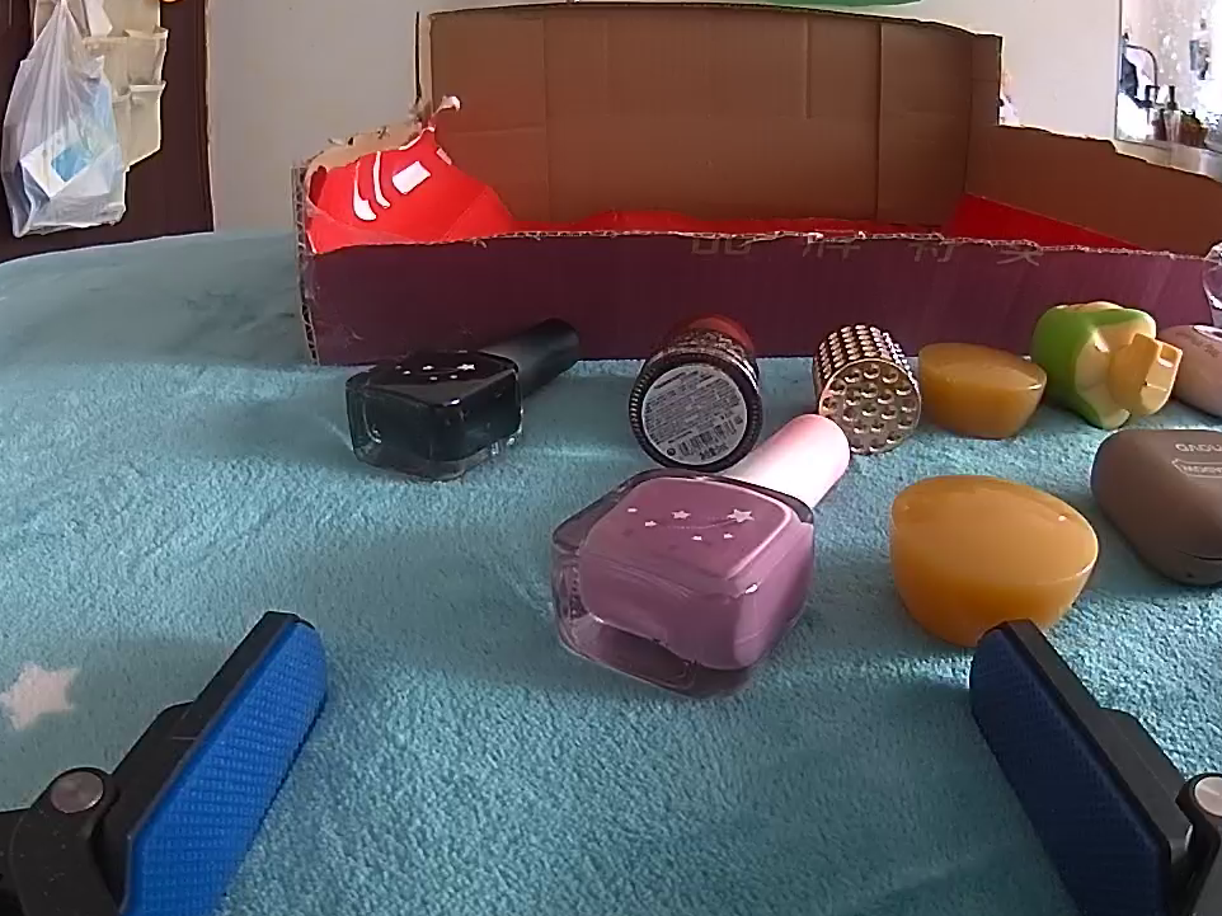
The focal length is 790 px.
I need the width of the pink nail polish bottle @ (682, 574). [centimeters] Return JSON.
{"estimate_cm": 4.2}
Which one is closer to the lens, the cardboard box @ (724, 121) or the studded gold cylinder @ (865, 385), in this image? Return JSON.
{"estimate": "studded gold cylinder"}
The pink nail polish bottle @ (682, 574) or the black bottle @ (435, 413): which one is farther away from the camera? Return JSON.
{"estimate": "black bottle"}
